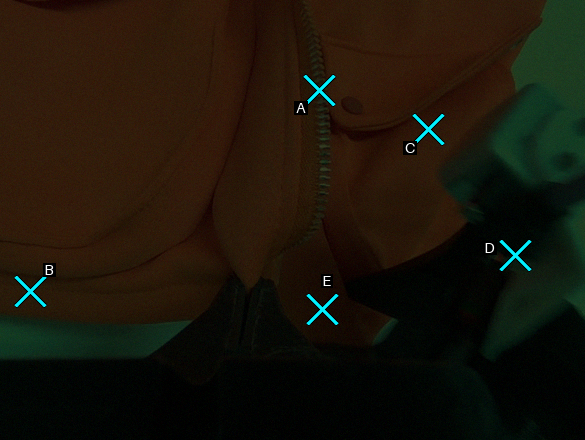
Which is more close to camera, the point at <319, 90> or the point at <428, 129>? The point at <319, 90>
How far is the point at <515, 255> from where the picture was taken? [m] Approximately 0.131 m
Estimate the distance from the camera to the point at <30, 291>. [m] Approximately 0.188 m
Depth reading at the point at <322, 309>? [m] Approximately 0.264 m
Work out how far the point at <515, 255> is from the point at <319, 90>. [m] Approximately 0.084 m
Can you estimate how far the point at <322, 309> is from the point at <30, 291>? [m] Approximately 0.160 m
